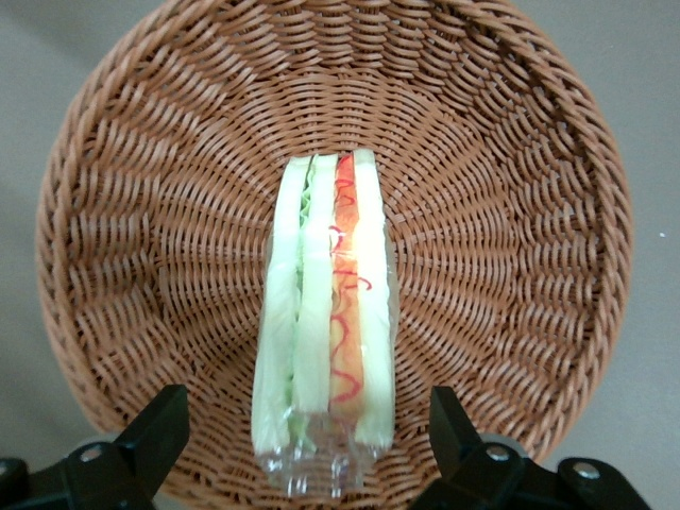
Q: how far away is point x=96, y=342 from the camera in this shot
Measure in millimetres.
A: ~210 millimetres
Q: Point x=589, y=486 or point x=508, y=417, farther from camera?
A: point x=508, y=417
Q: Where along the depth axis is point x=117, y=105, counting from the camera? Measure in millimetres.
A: ~198 millimetres
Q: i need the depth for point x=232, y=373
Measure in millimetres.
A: ~245 millimetres
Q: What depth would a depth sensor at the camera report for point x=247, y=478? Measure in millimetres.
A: ~222 millimetres
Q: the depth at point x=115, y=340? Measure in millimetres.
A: ~217 millimetres
